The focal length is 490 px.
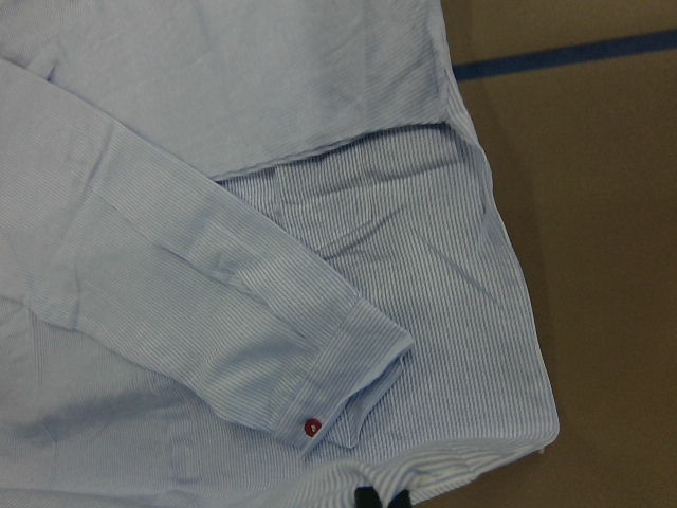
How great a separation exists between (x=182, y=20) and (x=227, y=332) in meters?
0.23

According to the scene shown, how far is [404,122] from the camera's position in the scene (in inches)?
11.85

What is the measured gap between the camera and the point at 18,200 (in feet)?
1.41

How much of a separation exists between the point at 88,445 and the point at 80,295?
0.13m

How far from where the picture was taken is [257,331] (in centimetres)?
34.8

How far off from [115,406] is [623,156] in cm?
40.5

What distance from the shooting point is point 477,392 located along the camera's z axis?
0.29m

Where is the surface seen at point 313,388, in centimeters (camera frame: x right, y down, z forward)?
(-1.8, 9.3, 33.5)

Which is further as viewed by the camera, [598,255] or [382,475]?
[598,255]

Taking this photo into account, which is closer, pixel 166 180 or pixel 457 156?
pixel 457 156

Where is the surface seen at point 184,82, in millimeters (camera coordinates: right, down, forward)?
(-114, -125, 359)

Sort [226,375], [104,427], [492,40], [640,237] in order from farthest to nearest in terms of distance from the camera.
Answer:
[104,427]
[226,375]
[492,40]
[640,237]

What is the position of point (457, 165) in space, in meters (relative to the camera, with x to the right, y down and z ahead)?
(0.070, -0.052, 0.291)

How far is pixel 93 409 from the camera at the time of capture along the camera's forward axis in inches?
16.12

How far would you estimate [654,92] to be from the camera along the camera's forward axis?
0.26 m

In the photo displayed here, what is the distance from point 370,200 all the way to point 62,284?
0.28 m

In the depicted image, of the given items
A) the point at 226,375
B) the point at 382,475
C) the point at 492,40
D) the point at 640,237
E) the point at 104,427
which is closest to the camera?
the point at 382,475

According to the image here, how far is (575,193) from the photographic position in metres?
0.27

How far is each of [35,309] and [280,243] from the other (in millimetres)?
251

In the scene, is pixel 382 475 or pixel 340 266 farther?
pixel 340 266

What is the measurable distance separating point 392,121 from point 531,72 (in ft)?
0.27

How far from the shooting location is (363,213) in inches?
12.31

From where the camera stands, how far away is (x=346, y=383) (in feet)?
1.07
